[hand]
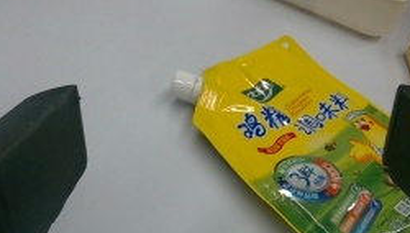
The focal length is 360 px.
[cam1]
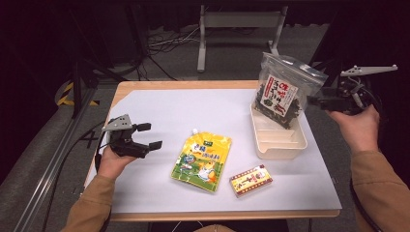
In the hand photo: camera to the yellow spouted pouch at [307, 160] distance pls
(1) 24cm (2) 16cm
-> (1)
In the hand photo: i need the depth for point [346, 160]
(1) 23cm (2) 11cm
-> (1)
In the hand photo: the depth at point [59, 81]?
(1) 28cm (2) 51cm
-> (1)
